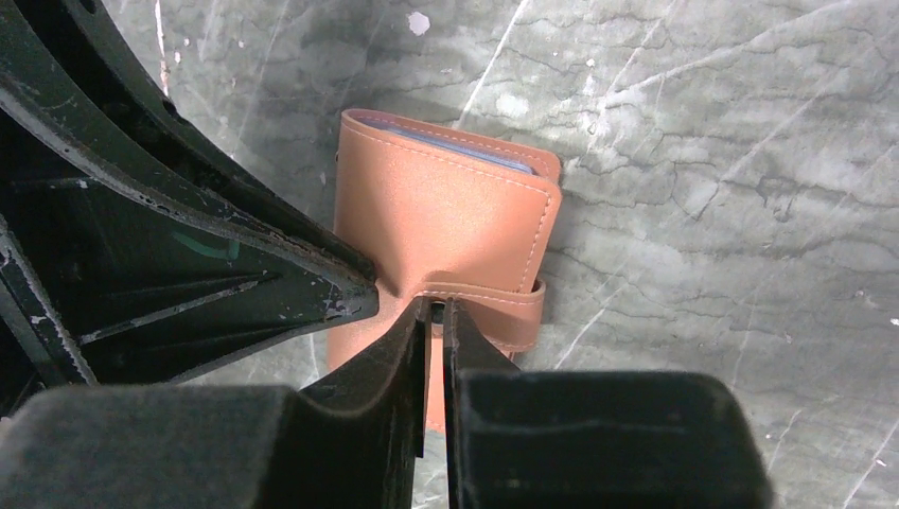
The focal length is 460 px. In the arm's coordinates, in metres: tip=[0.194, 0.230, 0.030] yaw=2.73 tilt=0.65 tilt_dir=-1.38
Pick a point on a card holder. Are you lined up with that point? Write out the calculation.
Card holder: pixel (447, 200)
Going straight down, the gripper lands at: (469, 282)
Gap right in the picture ~ 0.001 m
Gap up in the picture ~ 0.035 m
Picture right, in the arm's axes = (cos(yaw), sin(yaw)) = (cos(2.73), sin(2.73)) = (-0.916, 0.400)
Picture up, in the arm's axes = (-sin(yaw), cos(yaw)) = (-0.400, -0.916)
Move = gap right * picture right + gap up * picture up = 0.001 * (-0.916, 0.400) + 0.035 * (-0.400, -0.916) = (-0.015, -0.032) m
Target = tip + move = (0.194, 0.230) + (-0.015, -0.032) = (0.179, 0.198) m
Length of the move = sqrt((-0.015)**2 + (-0.032)**2) = 0.035 m
Lined up (within 0.02 m)? 0.035 >= 0.02, so no
